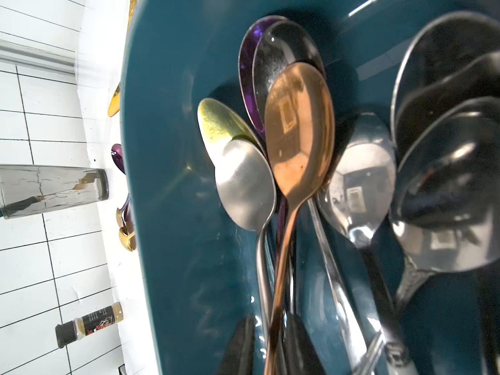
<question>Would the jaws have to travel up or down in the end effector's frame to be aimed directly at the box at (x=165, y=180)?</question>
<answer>up</answer>
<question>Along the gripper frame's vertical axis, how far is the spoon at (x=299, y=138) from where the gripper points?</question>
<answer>6.9 cm up</answer>
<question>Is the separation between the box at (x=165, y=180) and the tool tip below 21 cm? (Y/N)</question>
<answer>Y</answer>
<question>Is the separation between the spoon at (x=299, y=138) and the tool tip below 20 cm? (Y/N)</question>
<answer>Y</answer>
